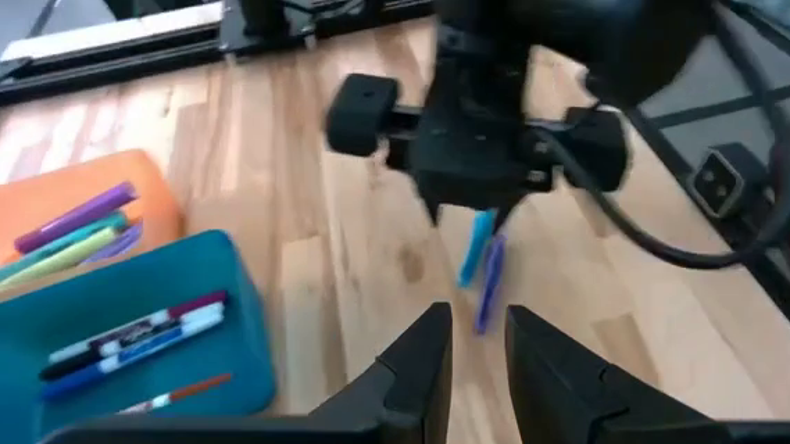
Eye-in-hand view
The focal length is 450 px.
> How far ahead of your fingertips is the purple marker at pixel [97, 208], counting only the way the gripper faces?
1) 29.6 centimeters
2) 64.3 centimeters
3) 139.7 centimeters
1) 29.6 centimeters
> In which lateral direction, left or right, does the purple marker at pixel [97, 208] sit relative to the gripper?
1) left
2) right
1) left
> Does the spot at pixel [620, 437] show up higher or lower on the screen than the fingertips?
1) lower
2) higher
1) lower
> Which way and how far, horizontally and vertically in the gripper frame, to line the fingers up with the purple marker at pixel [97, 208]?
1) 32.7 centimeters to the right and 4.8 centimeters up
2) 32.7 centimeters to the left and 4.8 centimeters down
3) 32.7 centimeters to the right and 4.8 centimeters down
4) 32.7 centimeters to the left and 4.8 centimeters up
2) 32.7 centimeters to the left and 4.8 centimeters down
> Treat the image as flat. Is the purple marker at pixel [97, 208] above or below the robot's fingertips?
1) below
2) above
2) above
